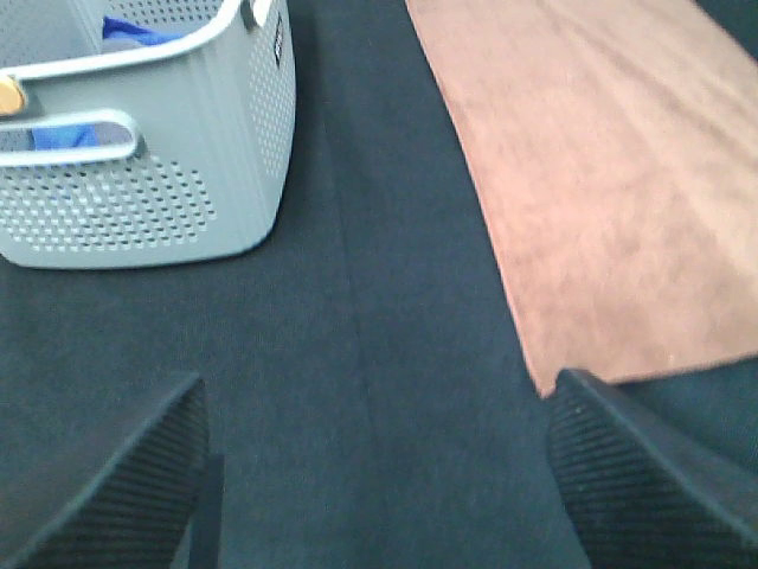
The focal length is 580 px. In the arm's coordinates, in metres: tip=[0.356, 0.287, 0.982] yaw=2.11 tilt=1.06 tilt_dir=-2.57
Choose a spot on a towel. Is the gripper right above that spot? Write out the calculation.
Towel: at (605, 177)
Where the gripper would land: below the image
Error right in the image ≈ 0.192 m
Error up in the image ≈ 0.327 m
Image right, in the arm's axes = (cos(yaw), sin(yaw)) = (cos(2.11), sin(2.11)) = (-0.513, 0.858)
Image up, in the arm's axes = (-sin(yaw), cos(yaw)) = (-0.858, -0.513)
Move = error right × image right + error up × image up = 0.192 × (-0.513, 0.858) + 0.327 × (-0.858, -0.513) = (-0.379, -0.003) m
Target = tip + move = (0.356, 0.287) + (-0.379, -0.003) = (-0.023, 0.284) m
Distance to move = √((-0.379)² + (-0.003)²) = 0.379 m
Lined up (within 0.02 m)? 0.379 ≥ 0.02, so no
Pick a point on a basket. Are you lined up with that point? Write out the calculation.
Basket: at (154, 177)
Where the gripper would land: below the image
Error right in the image ≈ -0.150 m
Error up in the image ≈ 0.234 m
Image right, in the arm's axes = (cos(yaw), sin(yaw)) = (cos(2.11), sin(2.11)) = (-0.513, 0.858)
Image up, in the arm's axes = (-sin(yaw), cos(yaw)) = (-0.858, -0.513)
Move = error right × image right + error up × image up = -0.150 × (-0.513, 0.858) + 0.234 × (-0.858, -0.513) = (-0.124, -0.249) m
Target = tip + move = (0.356, 0.287) + (-0.124, -0.249) = (0.232, 0.038) m
Distance to move = √((-0.124)² + (-0.249)²) = 0.278 m
Lined up (within 0.02 m)? 0.278 ≥ 0.02, so no
